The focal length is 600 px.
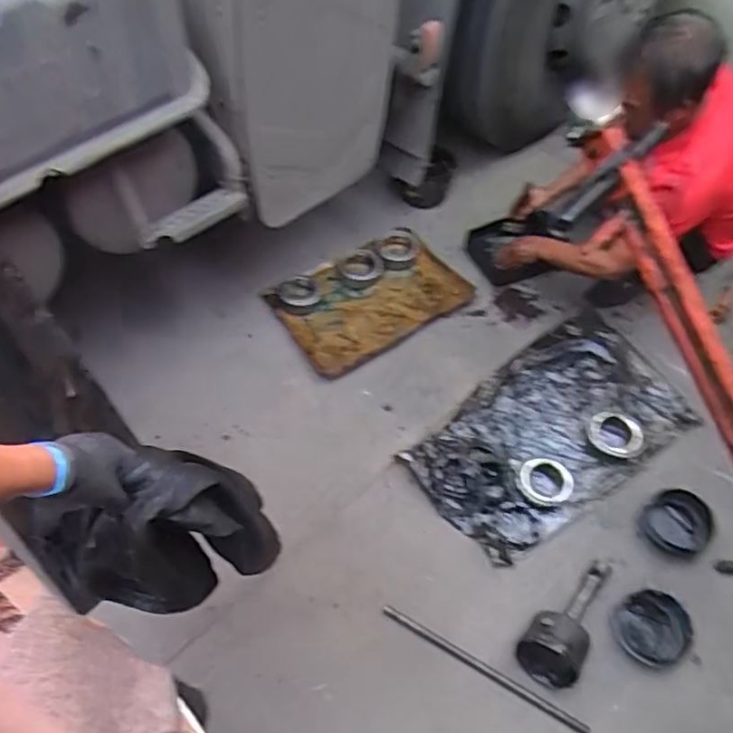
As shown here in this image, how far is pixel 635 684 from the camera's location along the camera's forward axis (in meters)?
1.298

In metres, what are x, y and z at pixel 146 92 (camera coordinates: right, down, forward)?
(-0.370, -0.451, 1.044)

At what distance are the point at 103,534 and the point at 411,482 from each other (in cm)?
96.2

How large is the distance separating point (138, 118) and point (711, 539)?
5.056 feet

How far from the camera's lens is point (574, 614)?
4.456 feet

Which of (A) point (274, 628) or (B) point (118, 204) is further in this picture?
(A) point (274, 628)

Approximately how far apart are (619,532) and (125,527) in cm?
123.0

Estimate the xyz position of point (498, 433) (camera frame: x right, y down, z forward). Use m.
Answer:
(0.355, 0.191, 1.665)

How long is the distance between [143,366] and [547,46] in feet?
5.046

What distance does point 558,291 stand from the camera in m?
2.024

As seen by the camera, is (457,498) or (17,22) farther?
(457,498)

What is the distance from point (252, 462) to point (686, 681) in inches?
44.50

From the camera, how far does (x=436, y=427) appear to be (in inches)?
64.86

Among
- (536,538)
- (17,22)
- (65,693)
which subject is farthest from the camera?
(536,538)

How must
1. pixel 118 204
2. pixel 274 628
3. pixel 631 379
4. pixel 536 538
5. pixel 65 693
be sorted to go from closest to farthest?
pixel 65 693
pixel 118 204
pixel 274 628
pixel 536 538
pixel 631 379

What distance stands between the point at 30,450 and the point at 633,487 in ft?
4.742

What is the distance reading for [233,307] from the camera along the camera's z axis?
6.244 feet

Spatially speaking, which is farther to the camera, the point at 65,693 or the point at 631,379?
the point at 631,379

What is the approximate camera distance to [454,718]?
1.236 meters

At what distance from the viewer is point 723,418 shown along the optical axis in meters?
1.050

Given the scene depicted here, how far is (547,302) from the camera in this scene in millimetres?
1971

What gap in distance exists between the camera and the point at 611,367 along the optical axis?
1.806m

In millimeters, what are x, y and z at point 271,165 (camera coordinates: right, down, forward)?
(-231, -471, 1488)
